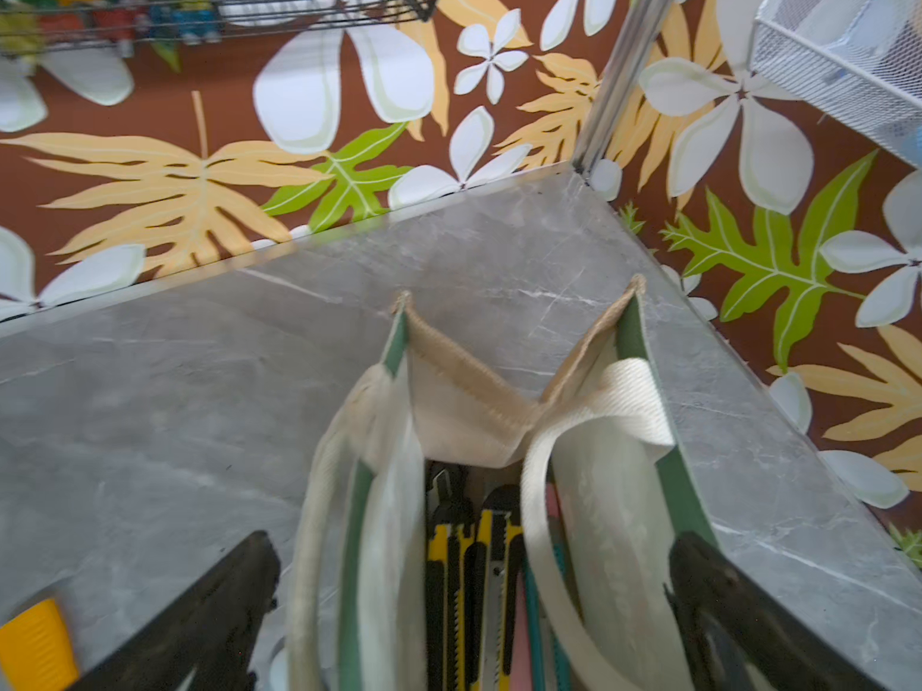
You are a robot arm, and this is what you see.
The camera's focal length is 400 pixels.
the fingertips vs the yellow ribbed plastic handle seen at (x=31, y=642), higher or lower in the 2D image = higher
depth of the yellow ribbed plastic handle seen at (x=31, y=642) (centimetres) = 27.2
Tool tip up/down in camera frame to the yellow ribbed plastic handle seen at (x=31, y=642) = down
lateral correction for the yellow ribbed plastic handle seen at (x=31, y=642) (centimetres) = 30.0 to the left
